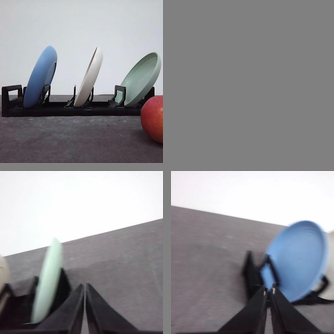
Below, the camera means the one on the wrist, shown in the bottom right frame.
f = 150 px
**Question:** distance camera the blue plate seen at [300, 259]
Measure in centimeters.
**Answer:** 39.0 centimeters.

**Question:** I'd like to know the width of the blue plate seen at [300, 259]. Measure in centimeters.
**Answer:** 16.1 centimeters.

